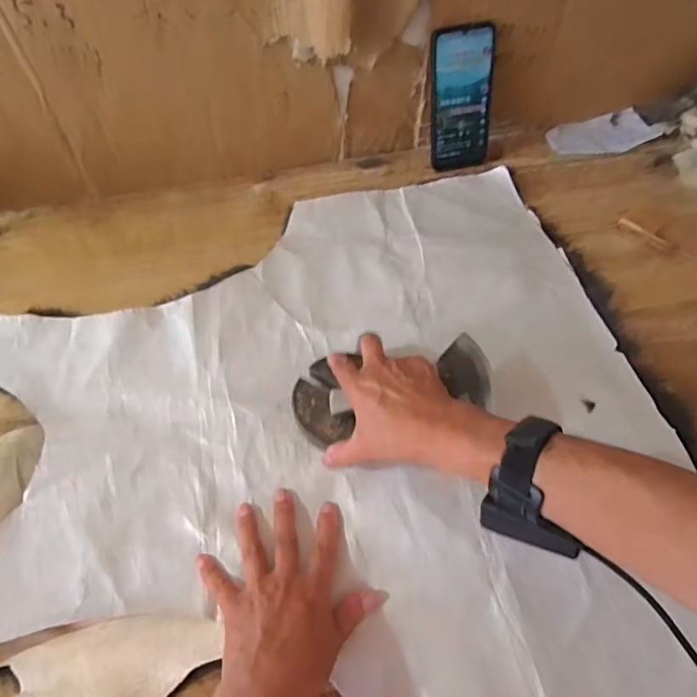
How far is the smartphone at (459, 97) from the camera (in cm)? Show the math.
Edges: (462, 24), (462, 168)
True size across the view ≈ 18.5 cm
Size in pixels = 168 − 24 = 144 px
Focal length ≈ 510 px
Depth = focal length × true size ÷ size in pixels = 510 × 18.5 ÷ 144 = 65.5 cm
